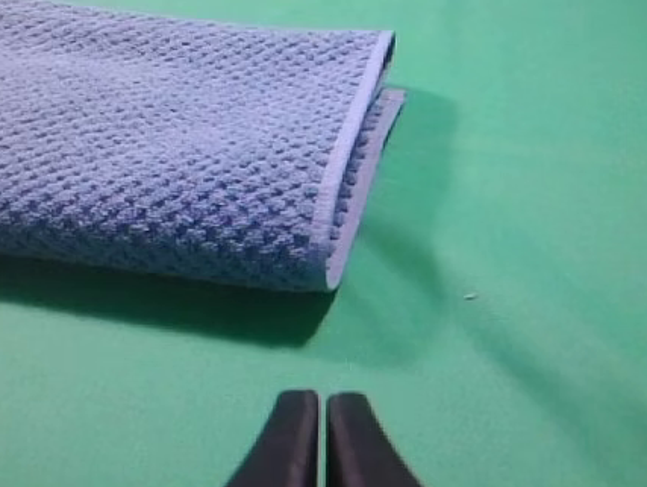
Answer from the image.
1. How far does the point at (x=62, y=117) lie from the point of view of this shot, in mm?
roughly 339 mm
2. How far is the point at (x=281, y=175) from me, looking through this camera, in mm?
roughly 294 mm
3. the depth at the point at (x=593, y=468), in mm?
roughly 243 mm
